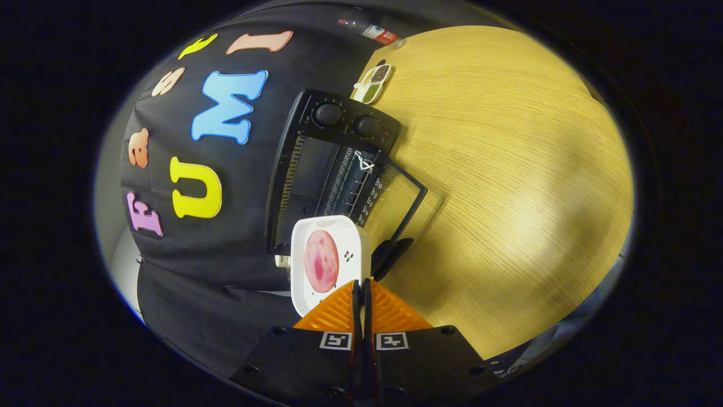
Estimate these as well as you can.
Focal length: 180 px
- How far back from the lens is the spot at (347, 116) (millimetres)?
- 225 millimetres
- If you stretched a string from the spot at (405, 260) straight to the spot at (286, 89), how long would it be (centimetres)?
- 73 centimetres
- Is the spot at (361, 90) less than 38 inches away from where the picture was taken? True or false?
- True
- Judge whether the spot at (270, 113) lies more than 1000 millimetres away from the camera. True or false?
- False
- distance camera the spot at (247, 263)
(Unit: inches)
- 33 inches
